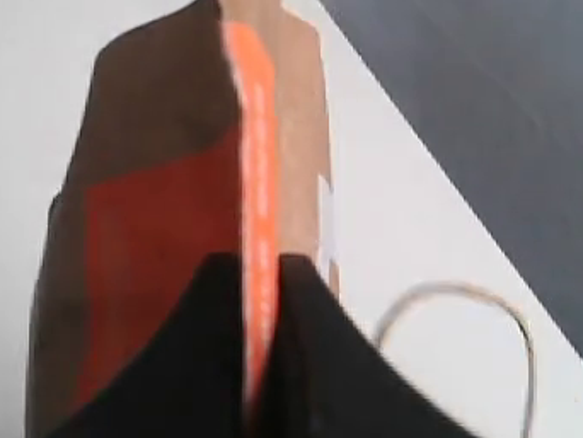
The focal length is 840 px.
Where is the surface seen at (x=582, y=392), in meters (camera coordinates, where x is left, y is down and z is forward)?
(-0.229, 0.135, 0.704)

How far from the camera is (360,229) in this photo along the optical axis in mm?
719

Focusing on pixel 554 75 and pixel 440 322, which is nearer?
pixel 440 322

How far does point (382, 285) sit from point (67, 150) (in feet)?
0.905

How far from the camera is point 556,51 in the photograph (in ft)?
3.323

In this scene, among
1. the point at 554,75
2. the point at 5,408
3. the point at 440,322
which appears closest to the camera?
the point at 5,408

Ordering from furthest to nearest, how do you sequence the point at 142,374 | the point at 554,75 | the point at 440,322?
the point at 554,75 > the point at 440,322 > the point at 142,374

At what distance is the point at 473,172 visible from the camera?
1.187 m

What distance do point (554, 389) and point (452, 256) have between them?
128 mm

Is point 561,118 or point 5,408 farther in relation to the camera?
point 561,118

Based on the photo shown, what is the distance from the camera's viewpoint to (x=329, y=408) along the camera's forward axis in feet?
0.258

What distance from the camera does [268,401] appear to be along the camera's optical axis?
99 millimetres

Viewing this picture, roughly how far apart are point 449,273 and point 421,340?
73 millimetres

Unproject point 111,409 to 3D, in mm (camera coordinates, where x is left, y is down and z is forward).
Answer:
(16, 17, 77)

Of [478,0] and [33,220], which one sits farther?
[478,0]

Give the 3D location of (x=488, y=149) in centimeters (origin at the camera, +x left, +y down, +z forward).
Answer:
(-26.6, -9.5, 115.0)

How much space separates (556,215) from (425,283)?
0.465 meters

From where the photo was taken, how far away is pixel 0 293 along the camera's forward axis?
583 mm

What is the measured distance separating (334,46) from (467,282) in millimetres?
266

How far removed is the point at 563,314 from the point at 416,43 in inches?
16.22

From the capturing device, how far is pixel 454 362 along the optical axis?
2.226ft

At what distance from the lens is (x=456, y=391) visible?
0.666 meters

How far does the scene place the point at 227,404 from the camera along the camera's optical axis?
0.079 metres
